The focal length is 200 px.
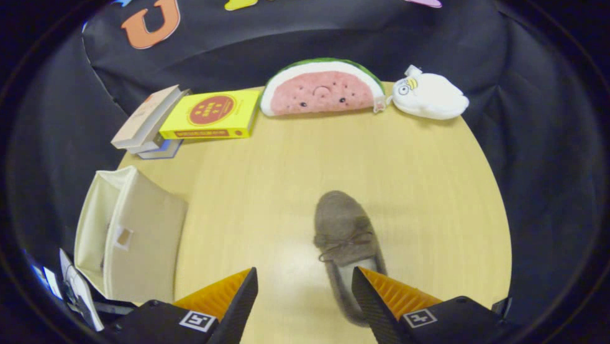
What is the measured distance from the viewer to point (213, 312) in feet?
0.228

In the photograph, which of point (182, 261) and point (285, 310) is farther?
point (182, 261)

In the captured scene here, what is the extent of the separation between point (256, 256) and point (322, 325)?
17.1 cm

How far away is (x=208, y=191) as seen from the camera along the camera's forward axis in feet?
1.273

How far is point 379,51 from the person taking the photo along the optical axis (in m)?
0.545

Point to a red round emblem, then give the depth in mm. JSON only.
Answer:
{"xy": [212, 114], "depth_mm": 467}

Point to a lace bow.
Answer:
(346, 236)

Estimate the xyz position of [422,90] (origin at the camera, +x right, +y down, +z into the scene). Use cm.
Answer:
(26.6, -22.0, 36.6)

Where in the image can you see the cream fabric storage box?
[139, 242]

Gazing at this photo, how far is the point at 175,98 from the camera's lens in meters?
0.529

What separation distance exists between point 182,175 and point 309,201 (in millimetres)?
321

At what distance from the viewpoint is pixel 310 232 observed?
12.40 inches

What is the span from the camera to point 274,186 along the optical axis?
0.379m

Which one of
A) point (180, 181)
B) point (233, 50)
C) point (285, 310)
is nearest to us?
point (285, 310)

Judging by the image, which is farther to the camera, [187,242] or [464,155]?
[464,155]

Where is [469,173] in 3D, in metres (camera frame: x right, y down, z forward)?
(0.379, -0.003, 0.344)

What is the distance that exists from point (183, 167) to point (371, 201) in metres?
0.446

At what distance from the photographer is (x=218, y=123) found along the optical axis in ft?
1.470

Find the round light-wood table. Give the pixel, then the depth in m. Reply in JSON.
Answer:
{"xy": [434, 192], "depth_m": 0.332}

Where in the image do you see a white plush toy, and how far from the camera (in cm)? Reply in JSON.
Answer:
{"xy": [429, 96], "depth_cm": 35.9}

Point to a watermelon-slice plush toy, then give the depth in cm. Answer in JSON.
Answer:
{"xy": [321, 88], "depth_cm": 40.8}

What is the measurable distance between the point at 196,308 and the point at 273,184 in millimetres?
318

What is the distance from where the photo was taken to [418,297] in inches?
3.12
